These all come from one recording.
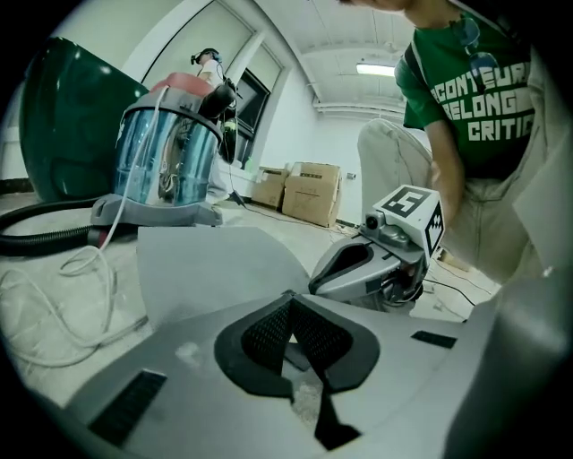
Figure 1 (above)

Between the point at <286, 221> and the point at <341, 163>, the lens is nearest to the point at <286, 221>.
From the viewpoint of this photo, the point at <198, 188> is 0.3 m away.
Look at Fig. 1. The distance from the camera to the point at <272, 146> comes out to 1.9 m.
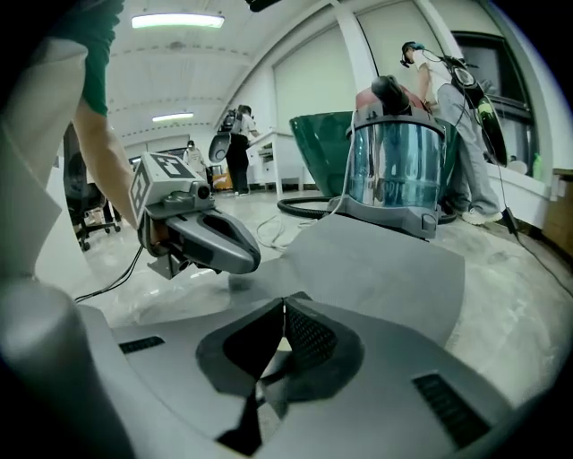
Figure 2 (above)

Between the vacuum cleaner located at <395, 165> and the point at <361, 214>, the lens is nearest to the vacuum cleaner located at <395, 165>.
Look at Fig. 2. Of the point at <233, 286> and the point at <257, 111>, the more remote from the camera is the point at <257, 111>.
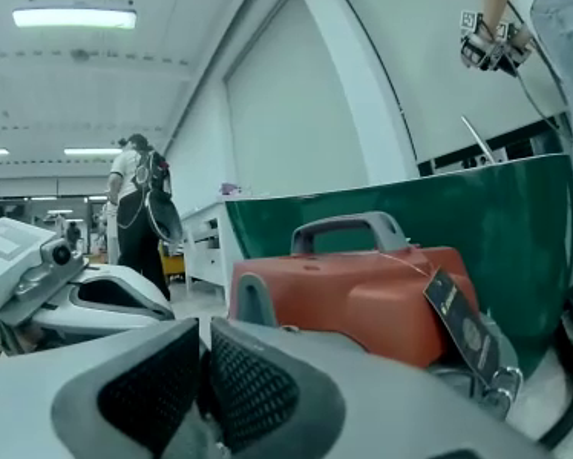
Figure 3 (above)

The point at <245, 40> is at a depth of 2.0 m.
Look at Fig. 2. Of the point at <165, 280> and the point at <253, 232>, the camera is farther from the point at <253, 232>.
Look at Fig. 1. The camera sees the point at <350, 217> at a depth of 2.7 m.
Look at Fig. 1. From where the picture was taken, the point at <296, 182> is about 1.5 m away.
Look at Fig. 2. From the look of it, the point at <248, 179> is 2.1 m from the camera.
